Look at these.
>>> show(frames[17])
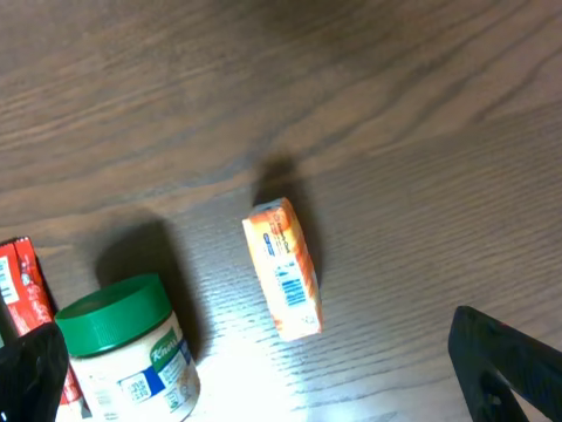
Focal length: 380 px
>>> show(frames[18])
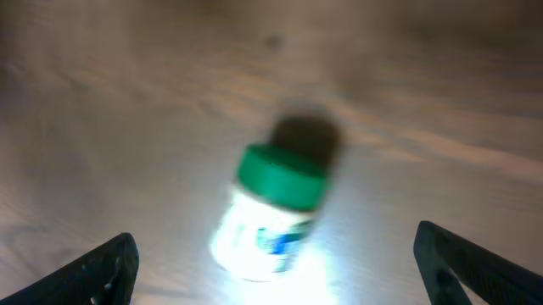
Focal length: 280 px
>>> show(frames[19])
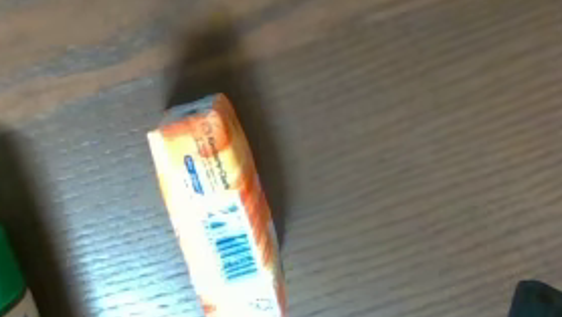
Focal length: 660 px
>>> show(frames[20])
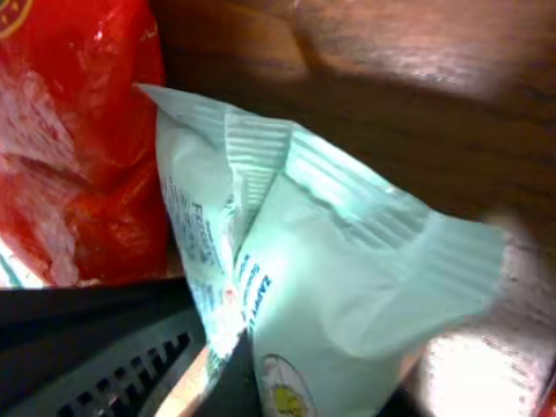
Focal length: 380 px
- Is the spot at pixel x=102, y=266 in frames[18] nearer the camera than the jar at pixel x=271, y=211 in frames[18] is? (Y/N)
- Y
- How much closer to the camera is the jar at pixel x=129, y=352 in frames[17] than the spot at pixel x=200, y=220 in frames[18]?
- 7.0 centimetres
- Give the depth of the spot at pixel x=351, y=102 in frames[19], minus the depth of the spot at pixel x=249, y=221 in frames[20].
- 18.5 centimetres
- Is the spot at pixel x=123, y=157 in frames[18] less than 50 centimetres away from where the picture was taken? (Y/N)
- Y
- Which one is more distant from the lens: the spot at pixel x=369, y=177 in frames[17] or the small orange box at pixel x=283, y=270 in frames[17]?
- the spot at pixel x=369, y=177 in frames[17]
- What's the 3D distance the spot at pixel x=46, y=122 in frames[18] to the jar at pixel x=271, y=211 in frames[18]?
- 31.7 centimetres
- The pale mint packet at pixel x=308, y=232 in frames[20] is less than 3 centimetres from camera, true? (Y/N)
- N
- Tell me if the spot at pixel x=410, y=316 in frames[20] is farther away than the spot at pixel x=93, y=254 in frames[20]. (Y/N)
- N
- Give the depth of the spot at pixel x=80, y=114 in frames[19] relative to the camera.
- 25.0 centimetres
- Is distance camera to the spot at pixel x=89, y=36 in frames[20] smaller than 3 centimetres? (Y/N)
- N
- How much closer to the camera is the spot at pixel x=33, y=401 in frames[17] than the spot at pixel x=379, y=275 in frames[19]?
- 19.8 centimetres
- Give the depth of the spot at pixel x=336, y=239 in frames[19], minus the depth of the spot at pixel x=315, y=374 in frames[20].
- 20.8 centimetres
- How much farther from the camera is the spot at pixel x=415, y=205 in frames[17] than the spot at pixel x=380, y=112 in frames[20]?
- 19.2 centimetres
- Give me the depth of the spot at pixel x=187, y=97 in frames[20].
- 8.2 centimetres
